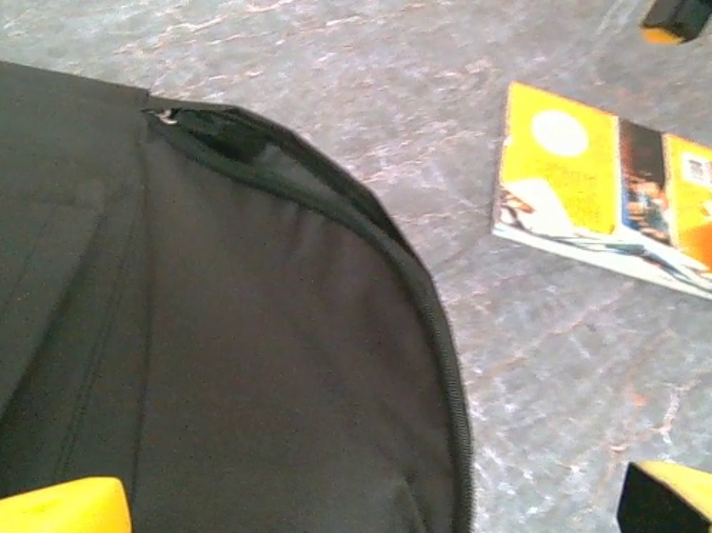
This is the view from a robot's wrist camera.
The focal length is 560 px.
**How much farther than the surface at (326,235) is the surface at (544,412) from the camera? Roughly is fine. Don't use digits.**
Eighty-two millimetres

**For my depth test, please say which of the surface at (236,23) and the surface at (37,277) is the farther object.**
The surface at (236,23)

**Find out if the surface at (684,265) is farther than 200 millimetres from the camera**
Yes

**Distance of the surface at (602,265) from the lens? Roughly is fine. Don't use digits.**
Four hundred forty-nine millimetres

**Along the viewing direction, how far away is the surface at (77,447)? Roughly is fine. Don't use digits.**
Two hundred thirty-two millimetres

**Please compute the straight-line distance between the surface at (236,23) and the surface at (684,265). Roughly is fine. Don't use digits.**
Four hundred twenty millimetres

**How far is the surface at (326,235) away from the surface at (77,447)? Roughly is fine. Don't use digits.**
One hundred fifty-four millimetres

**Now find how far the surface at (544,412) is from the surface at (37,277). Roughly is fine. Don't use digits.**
Three hundred eighteen millimetres

